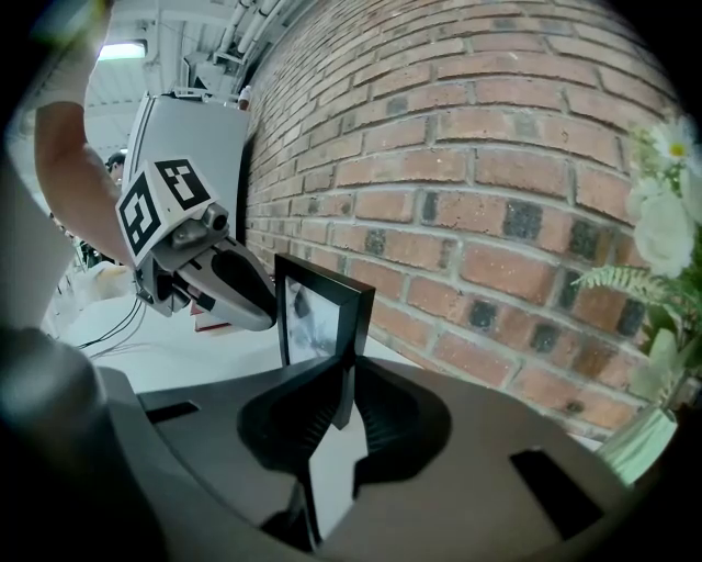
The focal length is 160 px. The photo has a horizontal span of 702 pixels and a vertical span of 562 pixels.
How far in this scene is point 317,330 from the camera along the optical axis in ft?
0.424

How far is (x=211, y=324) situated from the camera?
0.770 ft

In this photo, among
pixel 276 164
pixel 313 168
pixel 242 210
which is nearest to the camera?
pixel 313 168

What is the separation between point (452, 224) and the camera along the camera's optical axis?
18.3 centimetres

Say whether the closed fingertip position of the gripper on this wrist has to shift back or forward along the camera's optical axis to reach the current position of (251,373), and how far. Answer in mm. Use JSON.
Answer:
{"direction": "forward", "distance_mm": 73}

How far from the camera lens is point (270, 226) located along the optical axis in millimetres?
562

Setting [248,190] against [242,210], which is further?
[242,210]

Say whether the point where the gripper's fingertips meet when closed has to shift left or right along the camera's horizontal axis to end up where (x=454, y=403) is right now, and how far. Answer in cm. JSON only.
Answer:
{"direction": "right", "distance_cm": 4.8}

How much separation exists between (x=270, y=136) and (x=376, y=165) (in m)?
0.622

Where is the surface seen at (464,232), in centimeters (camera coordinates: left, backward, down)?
(-13.5, -17.5, -5.5)

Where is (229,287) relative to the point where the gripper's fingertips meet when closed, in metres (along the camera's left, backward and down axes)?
(0.113, -0.034, -0.044)

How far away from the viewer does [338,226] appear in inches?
12.59

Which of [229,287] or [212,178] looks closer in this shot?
[229,287]

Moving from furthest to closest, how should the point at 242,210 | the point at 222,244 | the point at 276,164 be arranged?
the point at 242,210
the point at 276,164
the point at 222,244

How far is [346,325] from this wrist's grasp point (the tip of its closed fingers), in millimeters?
21

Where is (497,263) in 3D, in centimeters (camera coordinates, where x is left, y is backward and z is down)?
(-16.5, -15.4, -1.6)

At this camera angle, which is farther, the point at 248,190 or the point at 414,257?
the point at 248,190

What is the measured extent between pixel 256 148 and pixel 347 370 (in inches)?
40.71

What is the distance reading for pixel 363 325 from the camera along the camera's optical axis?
0.109 metres

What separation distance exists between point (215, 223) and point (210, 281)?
6.5cm

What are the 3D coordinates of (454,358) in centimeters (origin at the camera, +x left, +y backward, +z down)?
(-14.2, -19.7, 11.2)

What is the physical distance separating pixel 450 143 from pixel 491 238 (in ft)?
0.439

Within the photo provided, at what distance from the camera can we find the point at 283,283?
0.147 m

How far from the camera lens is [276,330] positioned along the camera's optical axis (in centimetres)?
27.4

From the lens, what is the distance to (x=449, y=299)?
198 millimetres

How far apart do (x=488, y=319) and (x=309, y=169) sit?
0.463 m

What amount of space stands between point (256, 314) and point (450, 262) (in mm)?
229
